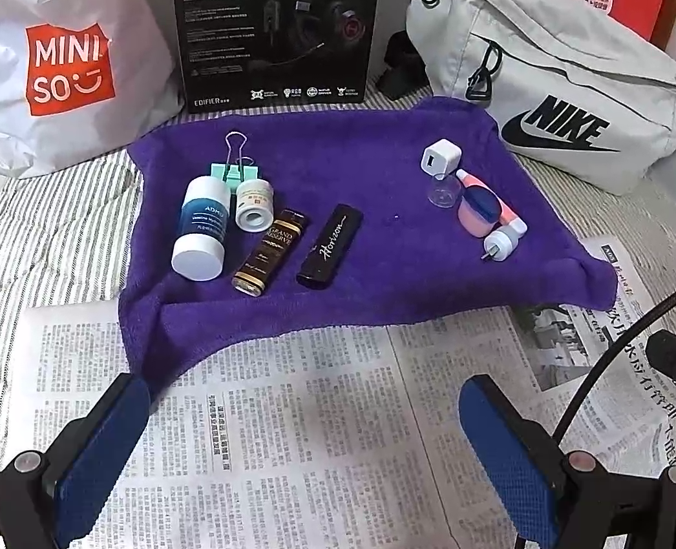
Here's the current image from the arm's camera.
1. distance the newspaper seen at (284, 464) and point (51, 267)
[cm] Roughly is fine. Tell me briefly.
Close to 25 centimeters.
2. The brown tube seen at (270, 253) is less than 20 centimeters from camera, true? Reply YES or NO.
NO
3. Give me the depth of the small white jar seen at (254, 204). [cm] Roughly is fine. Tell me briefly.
Estimated at 28 centimeters.
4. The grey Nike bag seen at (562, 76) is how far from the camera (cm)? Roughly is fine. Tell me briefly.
Around 34 centimeters.
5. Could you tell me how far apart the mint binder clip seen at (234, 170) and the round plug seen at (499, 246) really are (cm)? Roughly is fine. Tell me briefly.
Estimated: 23 centimeters.
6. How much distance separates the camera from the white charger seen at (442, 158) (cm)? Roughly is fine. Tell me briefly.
Its depth is about 35 centimeters.
